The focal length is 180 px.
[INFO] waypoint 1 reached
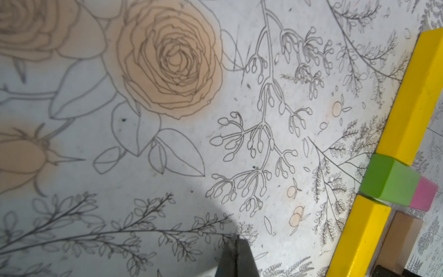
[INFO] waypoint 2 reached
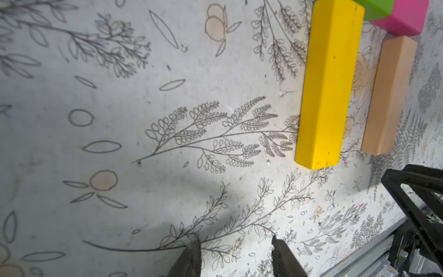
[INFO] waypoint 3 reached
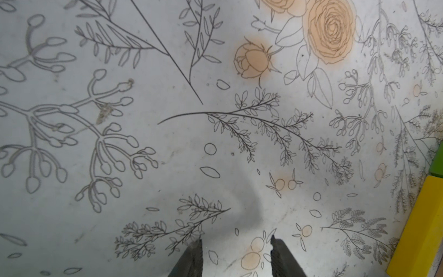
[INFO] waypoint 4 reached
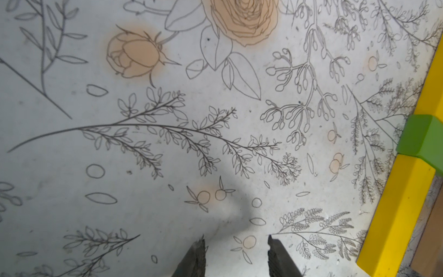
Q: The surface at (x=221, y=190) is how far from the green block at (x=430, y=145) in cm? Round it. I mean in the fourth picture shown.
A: It comes to 16 cm.
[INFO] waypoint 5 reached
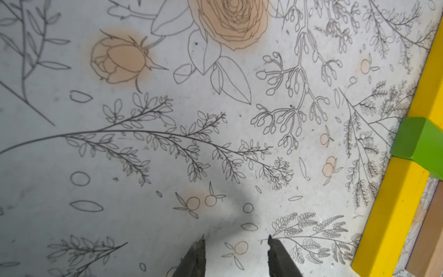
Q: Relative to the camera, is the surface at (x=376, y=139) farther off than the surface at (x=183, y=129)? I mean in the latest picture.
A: Yes.
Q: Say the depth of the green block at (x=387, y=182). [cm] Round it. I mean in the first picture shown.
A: 12 cm.
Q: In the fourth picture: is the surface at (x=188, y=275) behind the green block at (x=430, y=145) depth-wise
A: No.
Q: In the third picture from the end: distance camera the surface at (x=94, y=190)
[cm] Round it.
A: Estimated at 8 cm.
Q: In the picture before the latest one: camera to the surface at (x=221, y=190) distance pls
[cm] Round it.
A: The depth is 10 cm.
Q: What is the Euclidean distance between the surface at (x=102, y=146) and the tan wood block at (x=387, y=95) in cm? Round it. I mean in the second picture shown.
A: About 20 cm.
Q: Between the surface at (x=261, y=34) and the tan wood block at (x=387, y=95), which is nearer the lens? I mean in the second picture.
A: It looks like the surface at (x=261, y=34) is nearer.
